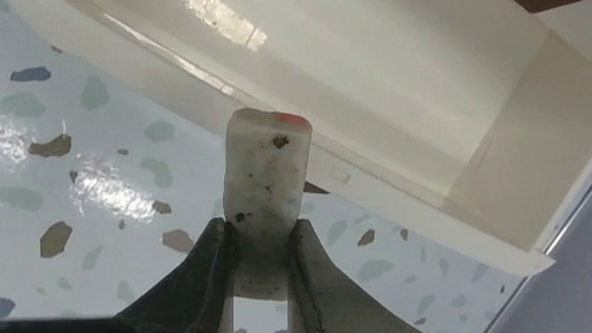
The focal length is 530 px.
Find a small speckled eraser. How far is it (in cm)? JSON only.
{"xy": [265, 143], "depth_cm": 12.5}
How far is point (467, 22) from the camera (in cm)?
28.8
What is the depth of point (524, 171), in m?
0.279
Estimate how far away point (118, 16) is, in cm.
23.2
